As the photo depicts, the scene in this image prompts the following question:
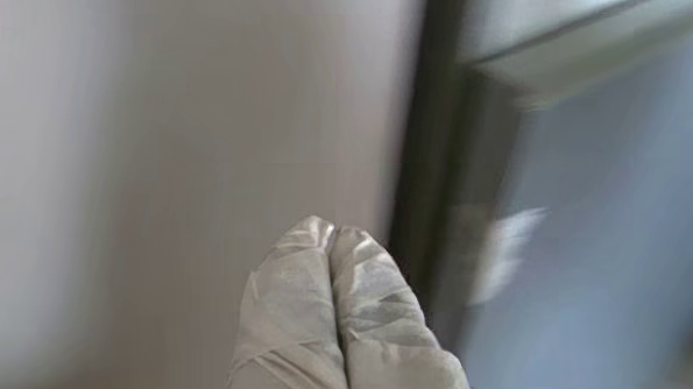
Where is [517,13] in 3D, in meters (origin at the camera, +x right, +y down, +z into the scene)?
(0.108, -0.116, 0.524)

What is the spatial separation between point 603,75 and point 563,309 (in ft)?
0.947

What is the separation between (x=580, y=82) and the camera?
20.72 inches

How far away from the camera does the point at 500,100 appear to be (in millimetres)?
500

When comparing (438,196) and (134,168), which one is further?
(438,196)

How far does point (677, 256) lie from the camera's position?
912 millimetres

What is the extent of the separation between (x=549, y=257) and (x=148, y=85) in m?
0.408

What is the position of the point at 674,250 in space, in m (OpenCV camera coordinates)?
(0.366, 0.066, 0.891)

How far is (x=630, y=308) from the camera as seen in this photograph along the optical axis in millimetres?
915

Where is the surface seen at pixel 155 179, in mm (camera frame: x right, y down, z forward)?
(-101, -8, 390)

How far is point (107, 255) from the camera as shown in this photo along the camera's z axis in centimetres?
39.4

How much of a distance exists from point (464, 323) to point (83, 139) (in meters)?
0.366

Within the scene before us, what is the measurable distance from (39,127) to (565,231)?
17.59 inches

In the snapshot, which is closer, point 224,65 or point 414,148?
point 224,65

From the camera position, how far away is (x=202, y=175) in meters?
0.411

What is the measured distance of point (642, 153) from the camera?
2.140ft

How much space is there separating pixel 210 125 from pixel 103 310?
0.121m

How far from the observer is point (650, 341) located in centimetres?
108.6

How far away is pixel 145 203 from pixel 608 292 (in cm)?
58.3

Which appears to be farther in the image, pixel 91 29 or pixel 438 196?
pixel 438 196

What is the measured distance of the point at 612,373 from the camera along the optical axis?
104.3 cm
